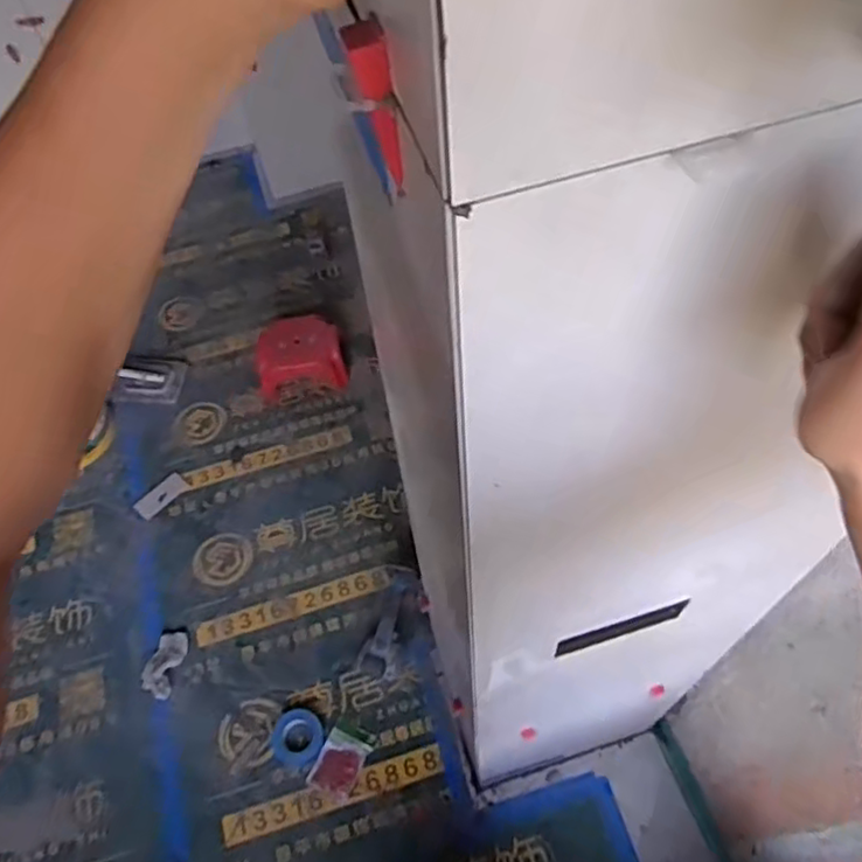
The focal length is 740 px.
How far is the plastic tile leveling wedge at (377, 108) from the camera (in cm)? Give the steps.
Opposite edges: (353, 3), (396, 193)
Real size: about 8.1 cm
Apparent size = sqrt((396 - 353)^2 + (193 - 3)^2) = 195 px
Distance from the camera = focal length * real size / apparent size = 740 * 8.1 / 195 = 30.7 cm
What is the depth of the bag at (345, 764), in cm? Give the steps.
Opposite edges: (358, 728), (323, 795)
Real size: about 18.3 cm
Apparent size = sqrt((358 - 323)^2 + (795 - 728)^2) = 76 px
Distance from the camera = focal length * real size / apparent size = 740 * 18.3 / 76 = 178.2 cm
